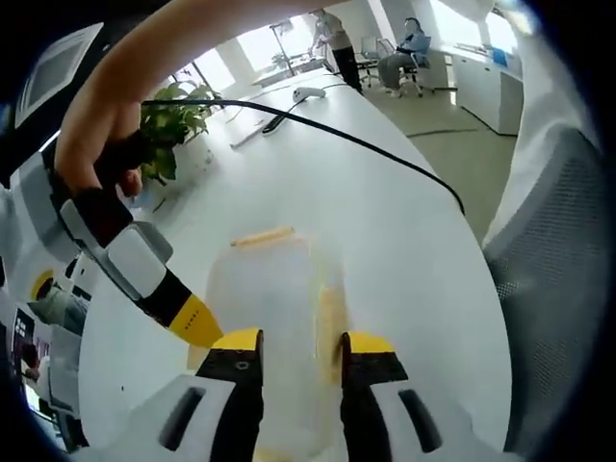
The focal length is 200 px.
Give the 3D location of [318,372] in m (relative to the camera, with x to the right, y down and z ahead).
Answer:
(0.012, 0.126, 0.160)

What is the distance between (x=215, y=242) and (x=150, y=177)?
0.952 feet

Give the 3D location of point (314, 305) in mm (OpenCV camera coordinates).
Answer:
(9, 70, 203)

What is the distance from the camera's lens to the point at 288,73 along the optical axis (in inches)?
104.87

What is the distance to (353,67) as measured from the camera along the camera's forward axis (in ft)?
6.17

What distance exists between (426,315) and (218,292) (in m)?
0.26

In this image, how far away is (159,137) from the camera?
0.36m

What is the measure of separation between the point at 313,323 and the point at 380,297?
0.235 feet

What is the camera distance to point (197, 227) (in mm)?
372

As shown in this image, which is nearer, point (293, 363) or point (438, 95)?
point (293, 363)

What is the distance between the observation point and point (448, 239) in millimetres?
188

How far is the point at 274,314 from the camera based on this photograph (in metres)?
0.21

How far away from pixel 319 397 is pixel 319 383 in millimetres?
14

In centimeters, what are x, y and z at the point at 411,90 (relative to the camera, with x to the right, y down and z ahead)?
(170.0, -235.6, 229.5)

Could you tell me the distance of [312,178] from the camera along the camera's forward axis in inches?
12.85

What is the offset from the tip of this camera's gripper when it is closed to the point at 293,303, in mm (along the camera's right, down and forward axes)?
(-11, 21, 88)

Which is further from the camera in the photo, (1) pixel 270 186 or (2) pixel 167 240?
(2) pixel 167 240

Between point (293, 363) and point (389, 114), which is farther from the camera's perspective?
point (389, 114)

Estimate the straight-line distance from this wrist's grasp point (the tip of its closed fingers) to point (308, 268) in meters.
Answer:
0.11

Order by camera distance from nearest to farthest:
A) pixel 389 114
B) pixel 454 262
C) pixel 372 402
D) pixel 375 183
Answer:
pixel 372 402 < pixel 454 262 < pixel 375 183 < pixel 389 114

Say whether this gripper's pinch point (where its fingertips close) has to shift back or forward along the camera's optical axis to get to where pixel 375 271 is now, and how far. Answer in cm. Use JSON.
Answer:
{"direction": "forward", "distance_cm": 7.6}

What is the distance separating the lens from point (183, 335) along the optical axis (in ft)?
0.31

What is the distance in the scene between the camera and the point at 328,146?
0.37 metres

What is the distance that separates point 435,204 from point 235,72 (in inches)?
167.02

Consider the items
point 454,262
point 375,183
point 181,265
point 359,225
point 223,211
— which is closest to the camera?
point 454,262

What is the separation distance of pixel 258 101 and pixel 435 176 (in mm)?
1098

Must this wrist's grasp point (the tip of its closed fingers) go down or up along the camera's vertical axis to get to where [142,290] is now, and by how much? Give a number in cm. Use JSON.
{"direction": "up", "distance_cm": 2.5}
